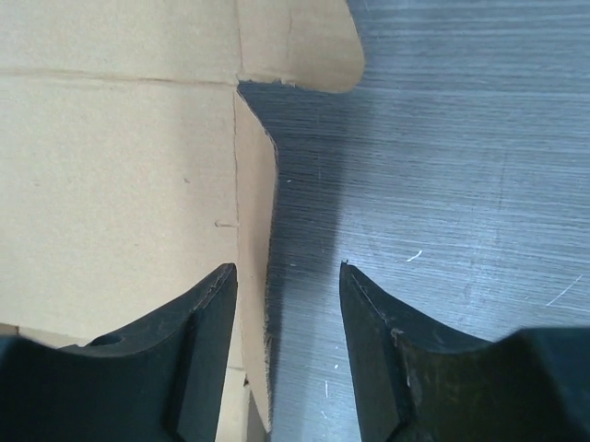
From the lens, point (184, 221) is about 29.3cm away.
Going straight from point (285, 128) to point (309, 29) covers 6.4cm.
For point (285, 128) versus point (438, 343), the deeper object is point (285, 128).
